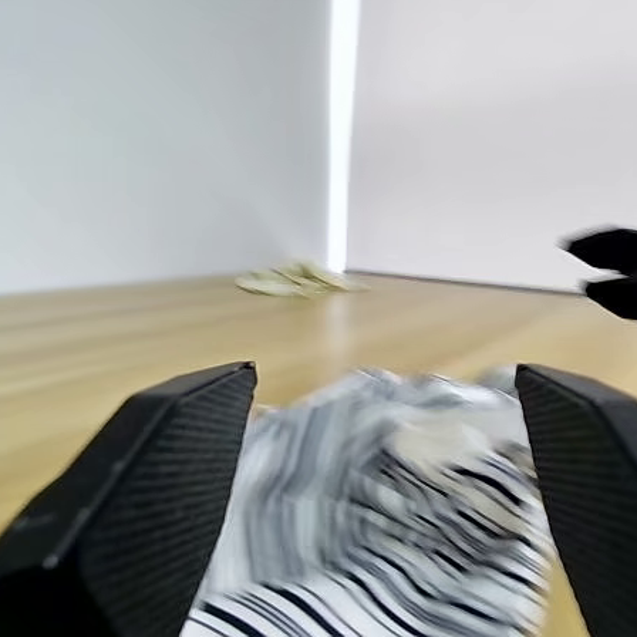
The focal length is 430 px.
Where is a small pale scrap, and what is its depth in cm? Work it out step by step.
Location: (293, 282)
Edges: (236, 279), (346, 279)
Span in the image = 346 - 236 = 110 px
Real span ≈ 22.1 cm
Depth = focal length · real span / span in the image = 430 · 22.1 / 110 = 86.4 cm
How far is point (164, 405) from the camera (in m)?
0.068
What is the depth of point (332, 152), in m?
1.034
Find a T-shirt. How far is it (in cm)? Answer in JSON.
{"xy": [387, 495], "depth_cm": 20.5}
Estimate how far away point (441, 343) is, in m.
0.544
